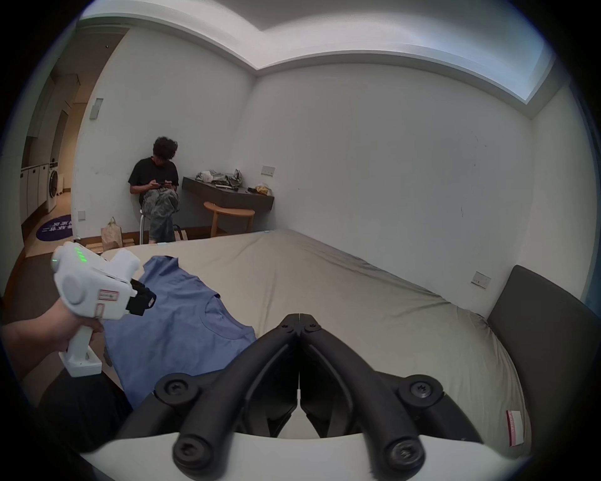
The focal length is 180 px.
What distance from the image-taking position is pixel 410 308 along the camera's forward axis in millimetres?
810

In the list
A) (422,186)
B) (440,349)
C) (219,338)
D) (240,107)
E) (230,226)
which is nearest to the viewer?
(219,338)

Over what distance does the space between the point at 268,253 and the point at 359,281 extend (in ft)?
1.83

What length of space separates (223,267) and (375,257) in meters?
1.10

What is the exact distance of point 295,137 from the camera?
1.57m

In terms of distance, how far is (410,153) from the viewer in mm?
1072

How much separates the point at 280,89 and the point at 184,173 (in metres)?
1.50

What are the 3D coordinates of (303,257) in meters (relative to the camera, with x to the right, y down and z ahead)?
(0.019, 0.107, 1.110)

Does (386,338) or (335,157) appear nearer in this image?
(386,338)

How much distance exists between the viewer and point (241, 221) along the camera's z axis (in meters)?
1.54

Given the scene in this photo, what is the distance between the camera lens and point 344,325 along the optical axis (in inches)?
23.37

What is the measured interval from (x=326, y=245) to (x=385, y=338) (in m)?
0.99

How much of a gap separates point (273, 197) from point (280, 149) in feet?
1.67

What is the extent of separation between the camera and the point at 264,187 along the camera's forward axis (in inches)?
66.56

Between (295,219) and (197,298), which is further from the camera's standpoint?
(295,219)

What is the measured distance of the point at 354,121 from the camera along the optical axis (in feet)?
4.12

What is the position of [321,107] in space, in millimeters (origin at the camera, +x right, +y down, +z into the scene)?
(194, -1281, 1388)

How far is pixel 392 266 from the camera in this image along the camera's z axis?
4.117ft

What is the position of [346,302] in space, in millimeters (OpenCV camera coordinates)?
(205, 275, 746)

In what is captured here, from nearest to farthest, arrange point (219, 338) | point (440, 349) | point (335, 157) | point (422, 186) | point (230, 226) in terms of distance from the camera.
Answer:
point (219, 338) → point (440, 349) → point (422, 186) → point (335, 157) → point (230, 226)

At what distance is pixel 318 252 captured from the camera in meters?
1.28

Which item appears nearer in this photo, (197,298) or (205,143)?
(197,298)

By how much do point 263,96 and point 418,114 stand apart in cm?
178.9
